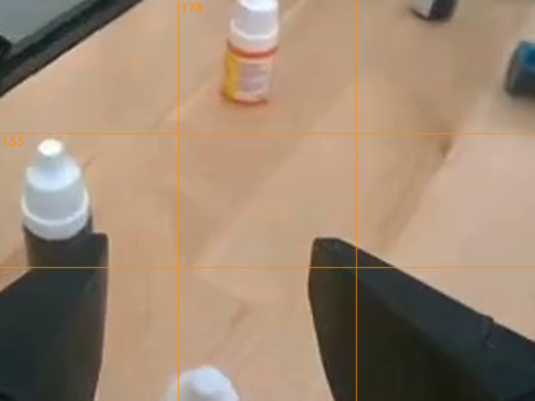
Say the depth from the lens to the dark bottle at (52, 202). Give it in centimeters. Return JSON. {"value_cm": 16.2}
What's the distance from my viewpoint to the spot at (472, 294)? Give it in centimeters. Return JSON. {"value_cm": 21.1}
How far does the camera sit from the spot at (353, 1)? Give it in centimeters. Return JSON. {"value_cm": 32.4}
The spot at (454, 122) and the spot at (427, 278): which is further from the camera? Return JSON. {"value": "spot at (454, 122)"}
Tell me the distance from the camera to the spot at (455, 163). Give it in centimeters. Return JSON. {"value_cm": 25.2}
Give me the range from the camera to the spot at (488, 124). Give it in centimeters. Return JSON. {"value_cm": 27.0}
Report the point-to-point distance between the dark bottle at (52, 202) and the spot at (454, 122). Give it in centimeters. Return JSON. {"value_cm": 16.6}
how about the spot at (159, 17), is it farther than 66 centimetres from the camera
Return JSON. {"value": false}
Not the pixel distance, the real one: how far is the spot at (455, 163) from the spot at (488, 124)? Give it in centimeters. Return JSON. {"value_cm": 3.0}
